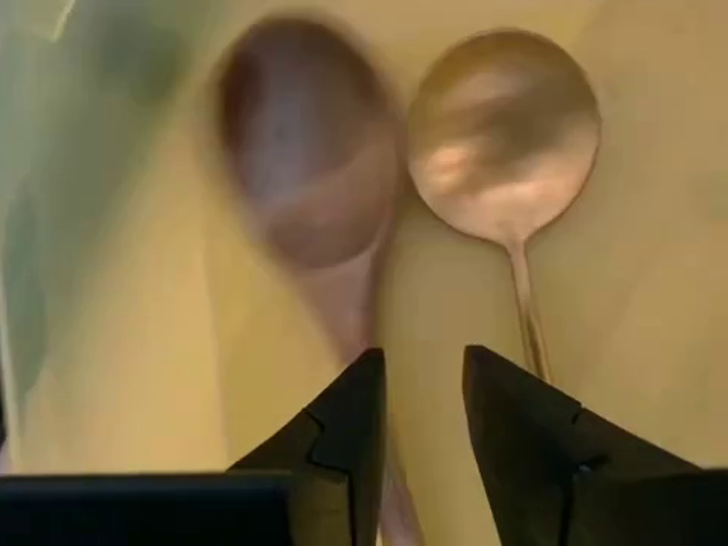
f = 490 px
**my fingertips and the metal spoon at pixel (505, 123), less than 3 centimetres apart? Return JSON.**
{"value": false}

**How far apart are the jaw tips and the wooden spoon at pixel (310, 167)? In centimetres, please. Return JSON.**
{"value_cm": 6.0}

